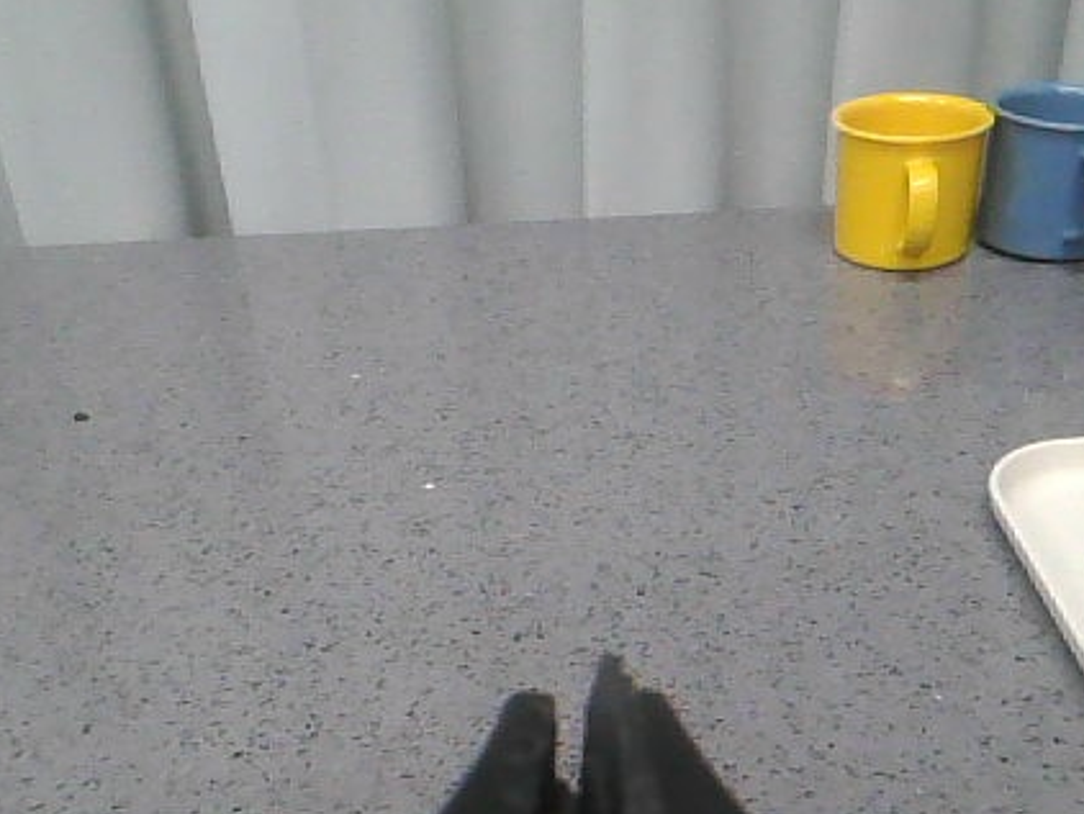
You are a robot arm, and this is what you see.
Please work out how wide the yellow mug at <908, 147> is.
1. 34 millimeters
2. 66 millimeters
2
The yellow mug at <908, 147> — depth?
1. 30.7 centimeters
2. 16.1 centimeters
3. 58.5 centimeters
3
